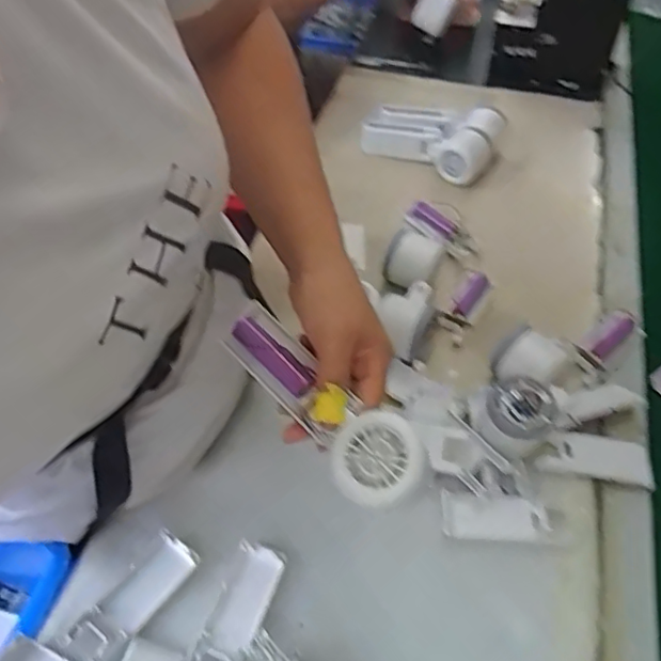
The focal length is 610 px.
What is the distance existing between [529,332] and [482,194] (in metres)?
0.290

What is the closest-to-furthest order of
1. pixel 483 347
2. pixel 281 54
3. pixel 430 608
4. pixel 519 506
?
pixel 281 54 < pixel 430 608 < pixel 519 506 < pixel 483 347

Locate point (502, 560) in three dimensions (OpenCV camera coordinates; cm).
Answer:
(13.8, 18.5, 47.7)

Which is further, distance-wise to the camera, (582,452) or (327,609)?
(582,452)

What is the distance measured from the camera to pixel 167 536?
0.482 m

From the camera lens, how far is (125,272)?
0.870 feet

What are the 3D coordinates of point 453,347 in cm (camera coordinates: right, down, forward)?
(12.7, 1.8, 62.3)

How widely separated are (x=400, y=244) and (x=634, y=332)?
262 mm

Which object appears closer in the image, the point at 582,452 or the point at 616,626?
the point at 616,626

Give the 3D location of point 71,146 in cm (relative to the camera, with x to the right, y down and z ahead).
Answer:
(-9.9, -7.0, 24.0)

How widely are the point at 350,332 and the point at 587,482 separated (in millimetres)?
287

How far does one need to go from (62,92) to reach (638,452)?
52.4 cm

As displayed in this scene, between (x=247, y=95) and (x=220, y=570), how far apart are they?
0.345m

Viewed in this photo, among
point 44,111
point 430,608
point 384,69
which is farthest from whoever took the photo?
point 384,69

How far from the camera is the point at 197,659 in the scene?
427 millimetres

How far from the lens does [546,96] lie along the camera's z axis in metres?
0.931

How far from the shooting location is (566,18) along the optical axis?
897mm

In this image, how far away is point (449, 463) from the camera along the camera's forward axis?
1.683ft

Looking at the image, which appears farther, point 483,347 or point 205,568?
point 483,347

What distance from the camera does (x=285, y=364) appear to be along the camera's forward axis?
40.5cm

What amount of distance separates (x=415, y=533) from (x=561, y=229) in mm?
448

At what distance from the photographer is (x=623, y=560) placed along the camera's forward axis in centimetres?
48.0

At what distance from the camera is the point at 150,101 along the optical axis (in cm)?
26.5
